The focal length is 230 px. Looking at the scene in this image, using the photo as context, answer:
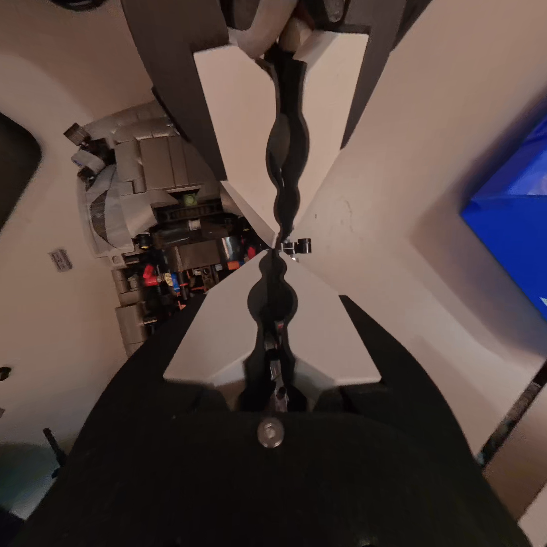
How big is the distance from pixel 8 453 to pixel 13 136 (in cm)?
25.3

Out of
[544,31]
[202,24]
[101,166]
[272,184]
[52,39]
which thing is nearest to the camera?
[202,24]

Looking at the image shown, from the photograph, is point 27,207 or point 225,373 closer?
point 225,373

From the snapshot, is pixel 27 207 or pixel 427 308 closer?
pixel 27 207

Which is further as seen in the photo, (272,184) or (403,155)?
(403,155)

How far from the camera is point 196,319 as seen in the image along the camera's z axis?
0.271 feet

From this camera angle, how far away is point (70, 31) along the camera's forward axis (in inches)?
6.36

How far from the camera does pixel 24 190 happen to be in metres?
0.171

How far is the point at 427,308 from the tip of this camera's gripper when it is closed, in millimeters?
175

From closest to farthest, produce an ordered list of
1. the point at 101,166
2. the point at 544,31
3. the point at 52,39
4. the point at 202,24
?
the point at 202,24, the point at 101,166, the point at 52,39, the point at 544,31

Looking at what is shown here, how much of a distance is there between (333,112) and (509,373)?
1.073 feet

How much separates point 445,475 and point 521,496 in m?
0.421

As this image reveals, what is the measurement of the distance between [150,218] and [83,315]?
0.387 ft

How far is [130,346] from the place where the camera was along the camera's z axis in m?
0.145

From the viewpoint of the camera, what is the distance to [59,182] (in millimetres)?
173

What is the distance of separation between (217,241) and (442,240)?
20.9 centimetres

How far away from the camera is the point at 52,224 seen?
0.578 ft

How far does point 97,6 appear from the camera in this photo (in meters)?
0.161

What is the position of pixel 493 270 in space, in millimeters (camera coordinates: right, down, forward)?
(219, -3, 229)

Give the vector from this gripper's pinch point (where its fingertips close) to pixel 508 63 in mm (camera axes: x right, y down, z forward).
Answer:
(205, -169, 49)

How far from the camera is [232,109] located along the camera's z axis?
0.264ft

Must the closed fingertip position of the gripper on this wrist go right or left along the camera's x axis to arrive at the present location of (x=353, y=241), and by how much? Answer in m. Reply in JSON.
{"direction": "right", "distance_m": 0.072}

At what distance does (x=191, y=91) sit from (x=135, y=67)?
0.511 feet

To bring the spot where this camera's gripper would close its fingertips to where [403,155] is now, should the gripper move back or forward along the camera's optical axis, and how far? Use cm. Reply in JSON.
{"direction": "forward", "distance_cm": 5.0}

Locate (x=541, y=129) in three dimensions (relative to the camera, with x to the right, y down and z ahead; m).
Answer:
(0.210, -0.113, 0.180)

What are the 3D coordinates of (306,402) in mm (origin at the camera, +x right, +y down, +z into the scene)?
(22, 87, 156)

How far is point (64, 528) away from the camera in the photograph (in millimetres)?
38
